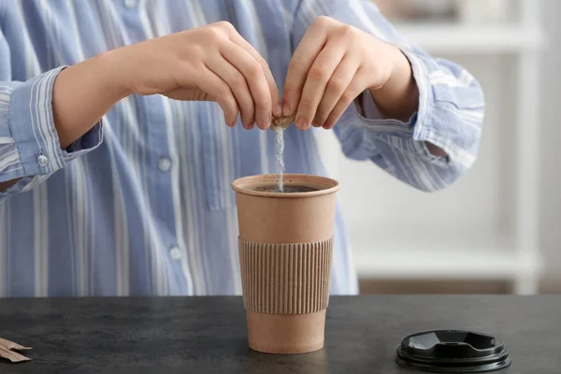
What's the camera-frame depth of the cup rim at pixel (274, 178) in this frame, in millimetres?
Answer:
About 1136 millimetres
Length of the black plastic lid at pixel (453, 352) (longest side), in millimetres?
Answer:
About 89 millimetres
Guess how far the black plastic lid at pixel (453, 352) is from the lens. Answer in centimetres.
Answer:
About 105.6 centimetres
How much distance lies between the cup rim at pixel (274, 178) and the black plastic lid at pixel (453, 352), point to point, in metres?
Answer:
About 0.217 metres
